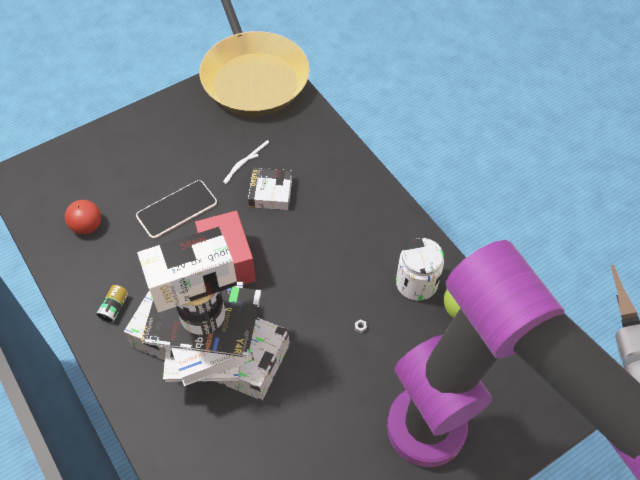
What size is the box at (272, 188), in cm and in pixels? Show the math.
Real span ≈ 8.0 cm
Opposite edges: (250, 187), (290, 190)
Apparent span = sqrt((290 - 250)^2 + (190 - 187)^2) = 40 px
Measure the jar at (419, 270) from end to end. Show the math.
Real span ≈ 11.8 cm
Opposite edges: (412, 299), (427, 239)
Apparent span = sqrt((427 - 412)^2 + (299 - 239)^2) = 62 px
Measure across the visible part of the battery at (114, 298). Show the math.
Real span ≈ 6.5 cm
Opposite edges: (104, 319), (121, 287)
Apparent span = sqrt((121 - 104)^2 + (319 - 287)^2) = 36 px
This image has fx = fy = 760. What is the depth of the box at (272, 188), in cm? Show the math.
Depth = focal length * real span / apparent span = 760 * 8.0 / 40 = 152.0 cm
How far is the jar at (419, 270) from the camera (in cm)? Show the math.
Depth = focal length * real span / apparent span = 760 * 11.8 / 62 = 144.6 cm
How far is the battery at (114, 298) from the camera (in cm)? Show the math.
Depth = focal length * real span / apparent span = 760 * 6.5 / 36 = 137.2 cm
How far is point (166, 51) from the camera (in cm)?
298.7
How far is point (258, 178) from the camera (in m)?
1.516
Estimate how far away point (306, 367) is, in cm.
133.1
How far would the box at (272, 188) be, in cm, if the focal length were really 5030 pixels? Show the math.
Depth = focal length * real span / apparent span = 5030 * 8.0 / 40 = 1006.0 cm
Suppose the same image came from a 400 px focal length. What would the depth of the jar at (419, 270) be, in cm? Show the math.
Depth = focal length * real span / apparent span = 400 * 11.8 / 62 = 76.1 cm
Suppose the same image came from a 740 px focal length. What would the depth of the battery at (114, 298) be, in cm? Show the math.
Depth = focal length * real span / apparent span = 740 * 6.5 / 36 = 133.6 cm
